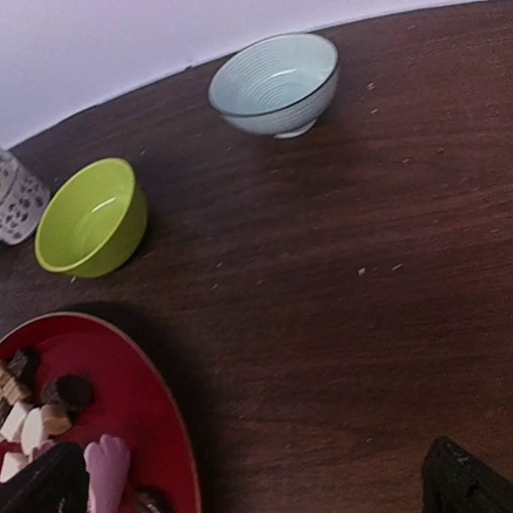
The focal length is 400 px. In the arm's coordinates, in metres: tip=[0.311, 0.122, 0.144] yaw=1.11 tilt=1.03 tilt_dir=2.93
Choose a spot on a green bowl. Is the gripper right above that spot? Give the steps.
Green bowl: at (91, 230)
Spot straight below the gripper: (345, 470)
Offset right in the image ≈ -0.211 m
Offset up in the image ≈ 0.216 m
Image right, in the arm's axes = (cos(yaw), sin(yaw)) = (cos(1.11), sin(1.11)) = (0.445, 0.896)
Image up, in the arm's axes = (-sin(yaw), cos(yaw)) = (-0.896, 0.445)
Move = offset right × image right + offset up × image up = -0.211 × (0.445, 0.896) + 0.216 × (-0.896, 0.445) = (-0.287, -0.093) m
New position = tip + move = (0.311, 0.122) + (-0.287, -0.093) = (0.024, 0.029) m
Length of the move = √((-0.287)² + (-0.093)²) = 0.302 m
Lined up (within 0.02 m)? 0.302 ≥ 0.02, so no
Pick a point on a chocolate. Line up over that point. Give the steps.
Chocolate: at (151, 505)
Spot straight below the gripper: (345, 470)
Offset right in the image ≈ -0.121 m
Offset up in the image ≈ -0.021 m
Image right, in the arm's axes = (cos(yaw), sin(yaw)) = (cos(1.11), sin(1.11)) = (0.445, 0.896)
Image up, in the arm's axes = (-sin(yaw), cos(yaw)) = (-0.896, 0.445)
Move = offset right × image right + offset up × image up = -0.121 × (0.445, 0.896) + (-0.021) × (-0.896, 0.445) = (-0.035, -0.118) m
New position = tip + move = (0.311, 0.122) + (-0.035, -0.118) = (0.276, 0.004) m
Length of the move = √((-0.035)² + (-0.118)²) = 0.123 m
Lined up before moving (within 0.02 m)? 0.123 ≥ 0.02, so no
